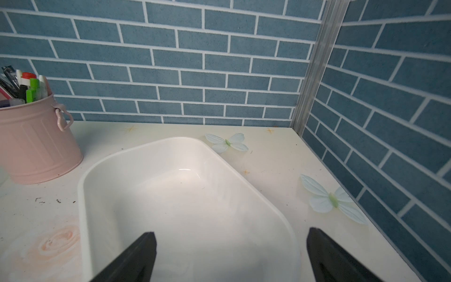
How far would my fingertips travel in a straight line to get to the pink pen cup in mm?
About 320 mm
